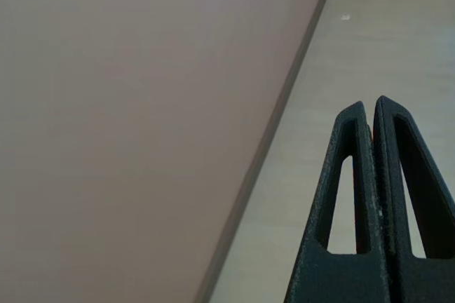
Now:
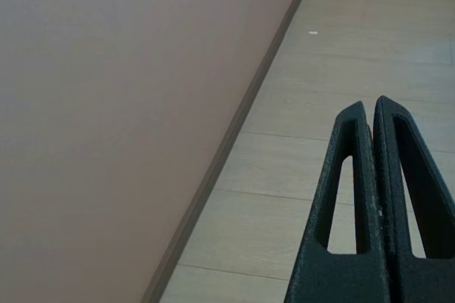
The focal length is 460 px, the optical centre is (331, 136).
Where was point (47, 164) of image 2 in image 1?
[161, 106]
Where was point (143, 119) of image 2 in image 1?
[221, 80]
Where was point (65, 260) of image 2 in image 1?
[169, 195]
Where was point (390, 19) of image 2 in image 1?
[416, 6]
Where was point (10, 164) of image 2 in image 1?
[140, 101]
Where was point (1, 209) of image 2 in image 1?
[133, 138]
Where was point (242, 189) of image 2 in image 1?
[294, 155]
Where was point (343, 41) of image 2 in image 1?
[374, 25]
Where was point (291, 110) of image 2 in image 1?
[332, 87]
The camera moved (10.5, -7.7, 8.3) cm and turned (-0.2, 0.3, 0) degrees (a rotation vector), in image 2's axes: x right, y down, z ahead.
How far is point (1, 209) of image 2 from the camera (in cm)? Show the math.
Same point in image 1: (133, 138)
Lens distortion: too large to triangulate
Depth by eye ~ 48.7 cm
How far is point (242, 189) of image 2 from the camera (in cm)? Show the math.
Same point in image 1: (294, 155)
Lens distortion: small
Without the rotation = (294, 155) rotated by (0.2, -0.3, 0) degrees = (292, 153)
Shift in x = 292 - 242 = 50 px
Pixels from centre = 292 - 331 = -39 px
Depth = (focal length * move right - pixels from centre * move ahead) / shift = (460 * 10.5 - (-39) * 8.3) / 50 = (4830 - (-323.7)) / 50 = 5153.7 / 50 = 103.1 cm
